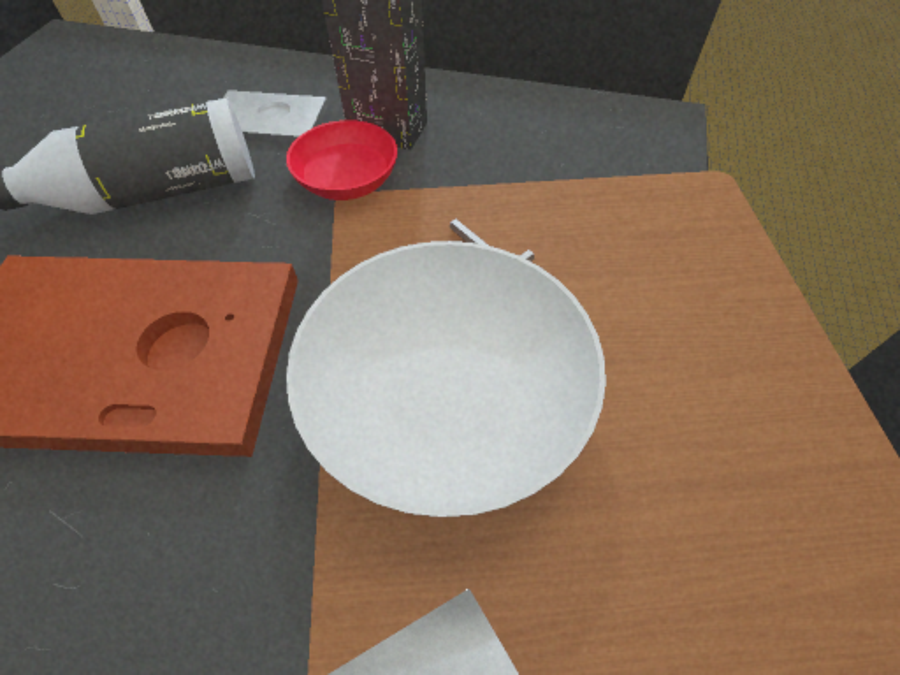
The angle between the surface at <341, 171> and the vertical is 90 deg.
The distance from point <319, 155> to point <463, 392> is 26 cm.
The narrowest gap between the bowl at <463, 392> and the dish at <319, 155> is 9 cm.
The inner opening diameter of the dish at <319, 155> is 8 cm.
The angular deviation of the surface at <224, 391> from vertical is 90 deg.
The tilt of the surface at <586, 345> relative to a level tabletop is 55 deg.
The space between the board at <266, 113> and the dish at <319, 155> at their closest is 1 cm.
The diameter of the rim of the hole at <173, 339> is 4 cm.
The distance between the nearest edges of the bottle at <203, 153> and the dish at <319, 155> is 3 cm.
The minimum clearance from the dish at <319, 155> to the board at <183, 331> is 7 cm.
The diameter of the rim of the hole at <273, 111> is 3 cm.
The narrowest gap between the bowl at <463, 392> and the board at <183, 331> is 3 cm.
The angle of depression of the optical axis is 56 deg.
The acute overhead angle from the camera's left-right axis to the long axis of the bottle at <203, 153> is 20 deg.
